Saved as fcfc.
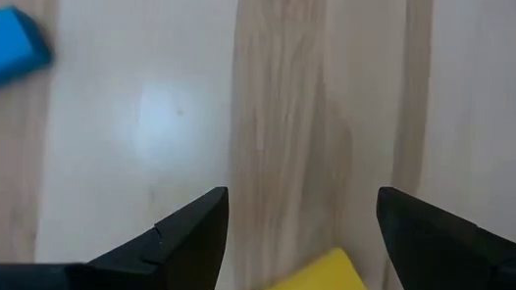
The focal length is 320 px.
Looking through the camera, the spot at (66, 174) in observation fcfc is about 6 inches away.
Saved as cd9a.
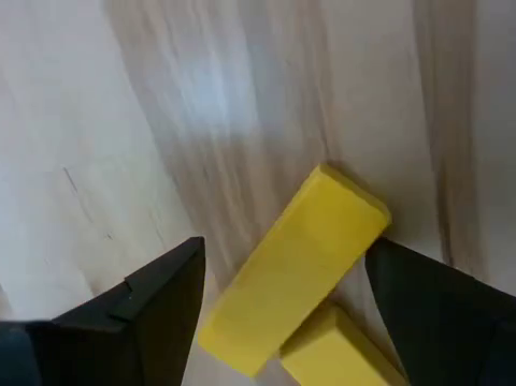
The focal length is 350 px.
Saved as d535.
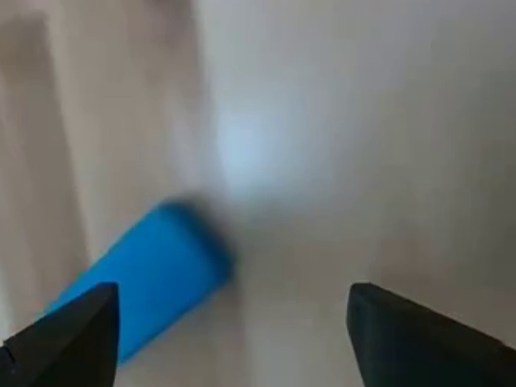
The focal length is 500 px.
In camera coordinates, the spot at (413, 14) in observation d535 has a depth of 5 inches.
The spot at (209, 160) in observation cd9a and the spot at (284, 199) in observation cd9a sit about 1 inch from each other.
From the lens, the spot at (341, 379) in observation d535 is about 5 inches away.
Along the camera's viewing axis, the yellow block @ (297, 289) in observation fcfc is 6 inches out.
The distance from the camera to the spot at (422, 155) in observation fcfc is 7 inches.
